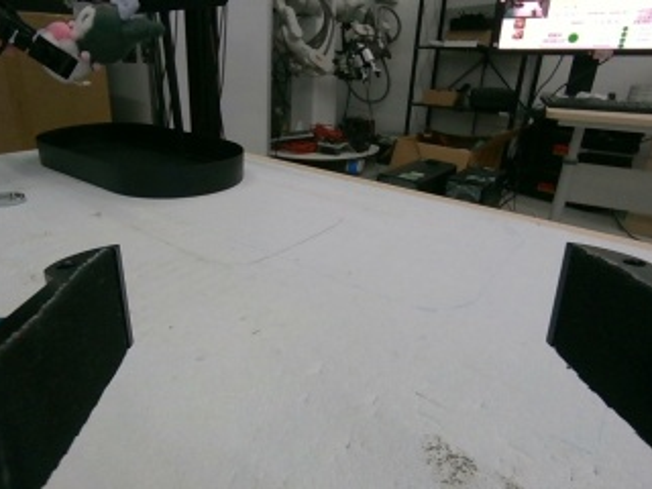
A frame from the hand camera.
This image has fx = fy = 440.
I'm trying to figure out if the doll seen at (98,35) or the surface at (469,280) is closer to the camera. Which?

The surface at (469,280) is closest.

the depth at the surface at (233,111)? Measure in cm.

I'd say 240.2 centimeters.

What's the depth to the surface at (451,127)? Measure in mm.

Estimated at 3133 millimeters.

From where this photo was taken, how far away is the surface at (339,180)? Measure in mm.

The depth is 503 millimeters.

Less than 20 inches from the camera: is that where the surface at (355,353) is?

yes

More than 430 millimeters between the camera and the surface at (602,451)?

no

